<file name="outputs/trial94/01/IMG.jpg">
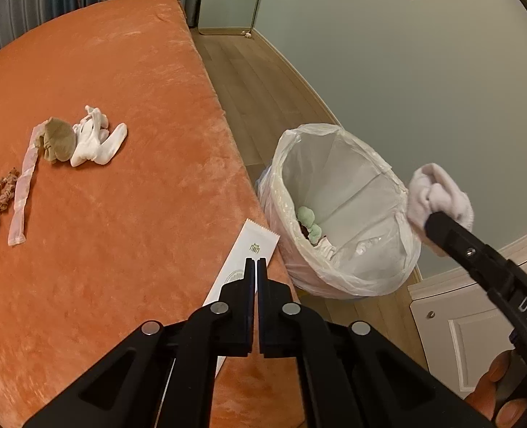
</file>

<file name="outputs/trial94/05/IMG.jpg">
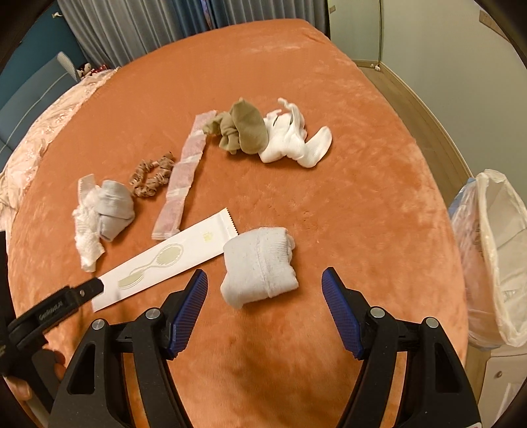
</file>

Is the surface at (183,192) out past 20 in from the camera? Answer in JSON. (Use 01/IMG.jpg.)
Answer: {"estimate": false}
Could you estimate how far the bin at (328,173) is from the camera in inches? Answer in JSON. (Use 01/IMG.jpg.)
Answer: {"estimate_in": 16}
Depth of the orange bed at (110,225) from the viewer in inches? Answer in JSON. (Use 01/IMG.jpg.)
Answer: {"estimate_in": 8}
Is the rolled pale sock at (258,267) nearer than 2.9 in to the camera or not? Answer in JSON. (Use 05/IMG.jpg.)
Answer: {"estimate": false}
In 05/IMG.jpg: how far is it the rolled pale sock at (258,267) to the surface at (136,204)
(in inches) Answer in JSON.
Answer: {"estimate_in": 8}
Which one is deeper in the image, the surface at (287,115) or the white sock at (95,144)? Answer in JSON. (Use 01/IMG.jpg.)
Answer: {"estimate": "surface at (287,115)"}
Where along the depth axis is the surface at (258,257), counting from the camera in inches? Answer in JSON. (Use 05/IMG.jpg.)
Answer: {"estimate_in": 6}
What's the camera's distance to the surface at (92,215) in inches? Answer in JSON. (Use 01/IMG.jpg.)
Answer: {"estimate_in": 8}
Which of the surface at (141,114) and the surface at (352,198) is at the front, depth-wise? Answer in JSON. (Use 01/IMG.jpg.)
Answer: {"estimate": "surface at (141,114)"}
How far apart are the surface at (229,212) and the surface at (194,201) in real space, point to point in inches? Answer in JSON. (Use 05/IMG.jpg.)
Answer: {"estimate_in": 2}
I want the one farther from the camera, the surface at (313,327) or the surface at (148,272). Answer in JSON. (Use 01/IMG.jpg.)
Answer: {"estimate": "surface at (148,272)"}
